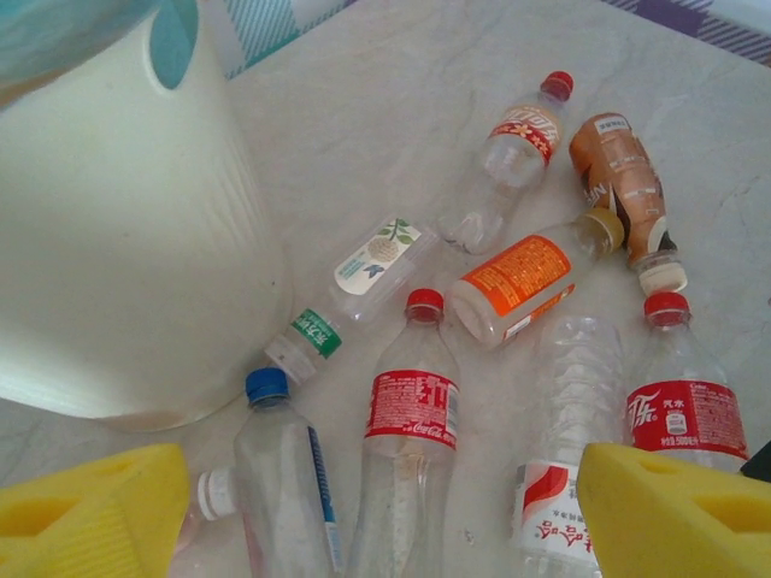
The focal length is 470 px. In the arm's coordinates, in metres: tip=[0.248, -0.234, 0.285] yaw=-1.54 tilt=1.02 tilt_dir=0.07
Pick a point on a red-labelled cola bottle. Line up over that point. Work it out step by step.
Red-labelled cola bottle: at (411, 410)
Spot straight below the gripper: (410, 549)
Gap right in the picture ~ 0.005 m
Gap up in the picture ~ 0.078 m
Picture right, in the arm's axes = (cos(yaw), sin(yaw)) = (cos(-1.54), sin(-1.54)) = (0.031, -1.000)
Picture up, in the arm's axes = (-sin(yaw), cos(yaw)) = (1.000, 0.031)
Move = gap right * picture right + gap up * picture up = 0.005 * (0.031, -1.000) + 0.078 * (1.000, 0.031) = (0.078, -0.003) m
Goal = tip + move = (0.248, -0.234) + (0.078, -0.003) = (0.326, -0.237) m
Distance to move = sqrt(0.078**2 + (-0.003)**2) = 0.078 m
Lined up before the move (within 0.02 m)? 0.078 >= 0.02, so no
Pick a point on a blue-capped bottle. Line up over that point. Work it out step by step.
Blue-capped bottle: at (283, 476)
Spot straight below the gripper: (410, 549)
Gap right in the picture ~ -0.080 m
Gap up in the picture ~ 0.042 m
Picture right, in the arm's axes = (cos(yaw), sin(yaw)) = (cos(-1.54), sin(-1.54)) = (0.031, -1.000)
Picture up, in the arm's axes = (-sin(yaw), cos(yaw)) = (1.000, 0.031)
Move = gap right * picture right + gap up * picture up = -0.080 * (0.031, -1.000) + 0.042 * (1.000, 0.031) = (0.040, 0.081) m
Goal = tip + move = (0.248, -0.234) + (0.040, 0.081) = (0.288, -0.153) m
Distance to move = sqrt(0.040**2 + 0.081**2) = 0.090 m
Lined up before the move (within 0.02 m)? 0.090 >= 0.02, so no
